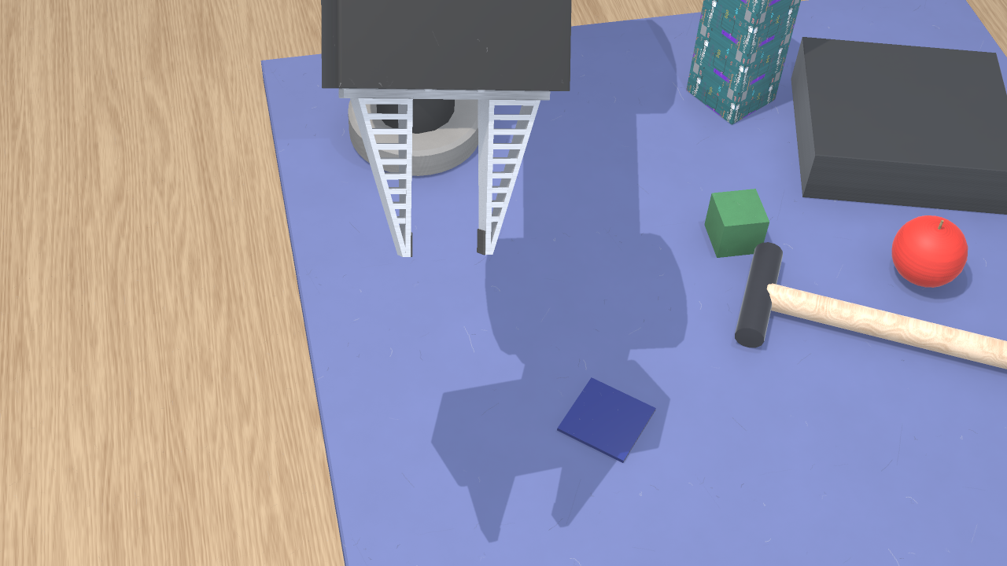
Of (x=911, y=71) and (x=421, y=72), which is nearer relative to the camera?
(x=421, y=72)

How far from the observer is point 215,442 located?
1972 mm

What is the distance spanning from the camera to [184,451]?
195.9cm

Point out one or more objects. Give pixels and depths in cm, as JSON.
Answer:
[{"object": "box", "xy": [901, 125], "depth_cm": 133.7}, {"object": "hammer", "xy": [849, 316], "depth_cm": 122.0}]

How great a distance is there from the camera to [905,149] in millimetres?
1314

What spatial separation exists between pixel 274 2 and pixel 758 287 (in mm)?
1667

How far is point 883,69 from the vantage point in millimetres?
1392

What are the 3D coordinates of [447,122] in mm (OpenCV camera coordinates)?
(-56, -161, 1346)

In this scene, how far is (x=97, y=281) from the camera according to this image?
2.162 metres

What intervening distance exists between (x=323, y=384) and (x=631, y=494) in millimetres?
283

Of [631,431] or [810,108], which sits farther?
[810,108]

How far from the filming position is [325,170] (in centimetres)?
134.4

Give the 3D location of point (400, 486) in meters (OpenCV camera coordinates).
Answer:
(-0.085, 0.168, 1.107)

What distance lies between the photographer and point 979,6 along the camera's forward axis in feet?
8.988

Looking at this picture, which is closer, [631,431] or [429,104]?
[631,431]

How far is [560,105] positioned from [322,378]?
16.83 inches

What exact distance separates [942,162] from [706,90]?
0.257 meters

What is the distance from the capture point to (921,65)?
1399mm
